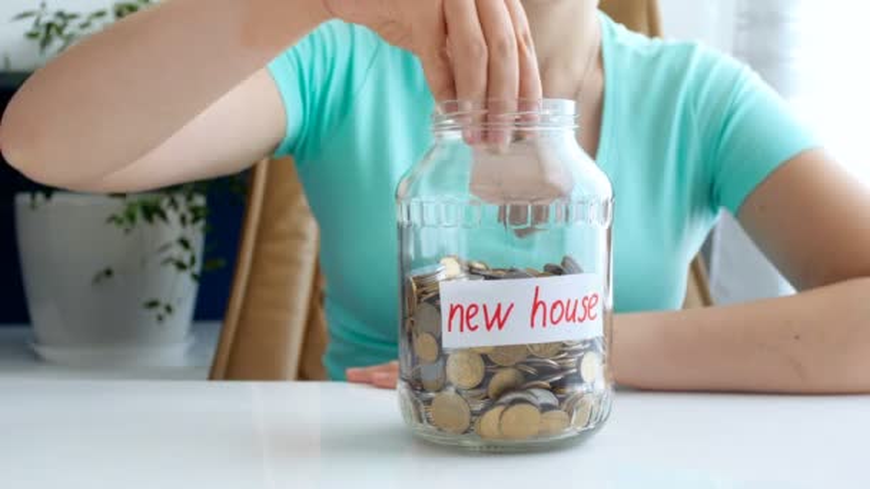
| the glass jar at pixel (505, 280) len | 0.18m. |
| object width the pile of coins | 0.10m. |
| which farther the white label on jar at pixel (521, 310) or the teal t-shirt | The teal t-shirt. |
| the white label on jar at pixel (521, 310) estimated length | 0.08m. |
